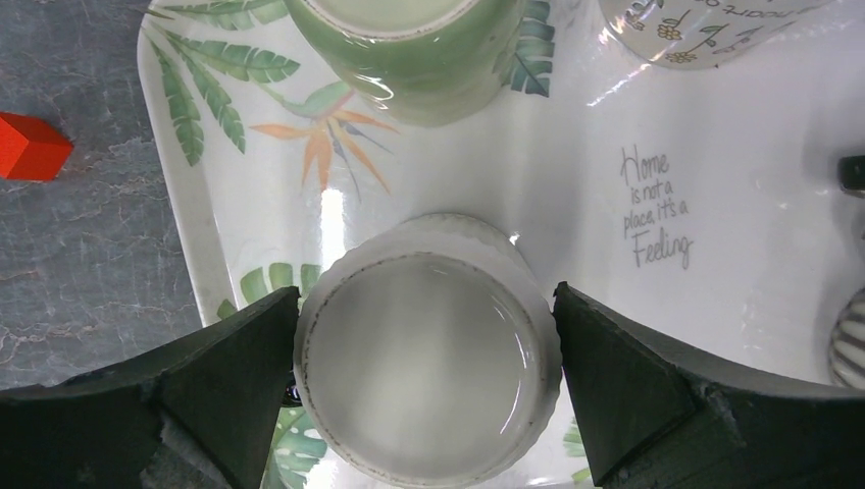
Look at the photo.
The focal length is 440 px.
1. How far forward must the end effector still travel before its fingertips draw level with the red block? No need to be exact.
Around 99 mm forward.
2. How far forward must the end effector still travel before its fingertips draw level with the mug at pixel (412, 50)? No need to be exact.
Around 48 mm forward.
3. How far forward must the end effector still travel before its fingertips draw level with the leaf-print tray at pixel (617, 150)? No need to be exact.
Around 88 mm forward.
